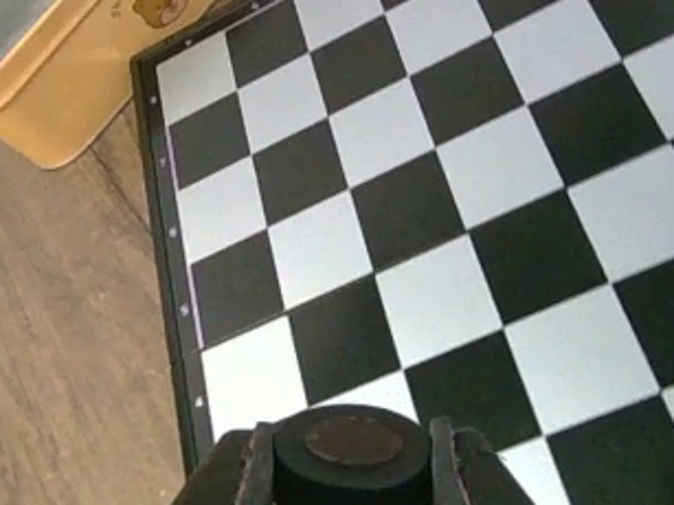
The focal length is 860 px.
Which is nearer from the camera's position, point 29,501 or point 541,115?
point 541,115

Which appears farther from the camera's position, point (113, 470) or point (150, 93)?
point (150, 93)

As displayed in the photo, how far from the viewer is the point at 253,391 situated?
0.886 ft

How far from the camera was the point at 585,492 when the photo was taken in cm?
21.8

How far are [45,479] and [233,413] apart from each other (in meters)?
0.089

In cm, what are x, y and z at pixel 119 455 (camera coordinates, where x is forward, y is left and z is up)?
(30.3, 7.5, -7.0)

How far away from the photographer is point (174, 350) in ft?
0.949

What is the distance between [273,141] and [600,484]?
0.516 feet

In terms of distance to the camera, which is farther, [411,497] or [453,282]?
[453,282]

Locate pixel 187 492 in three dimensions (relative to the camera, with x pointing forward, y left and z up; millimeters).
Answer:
(79, 13, -21)

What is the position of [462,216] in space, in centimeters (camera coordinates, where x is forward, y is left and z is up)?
(26.1, -3.8, 1.1)

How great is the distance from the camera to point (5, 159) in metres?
0.392

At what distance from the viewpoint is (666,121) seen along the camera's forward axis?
0.799ft

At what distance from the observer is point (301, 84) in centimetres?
30.9

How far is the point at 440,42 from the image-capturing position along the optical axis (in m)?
0.289

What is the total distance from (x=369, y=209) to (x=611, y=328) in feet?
0.278

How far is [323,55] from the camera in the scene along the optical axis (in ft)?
1.016

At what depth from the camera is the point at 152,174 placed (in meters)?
0.324

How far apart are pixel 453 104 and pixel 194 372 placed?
0.398 ft

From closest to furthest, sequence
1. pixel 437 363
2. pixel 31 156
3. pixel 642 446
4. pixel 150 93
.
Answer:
pixel 642 446 < pixel 437 363 < pixel 150 93 < pixel 31 156

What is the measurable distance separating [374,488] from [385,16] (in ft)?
0.795

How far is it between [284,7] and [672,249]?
176 mm

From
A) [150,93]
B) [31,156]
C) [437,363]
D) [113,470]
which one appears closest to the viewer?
[437,363]
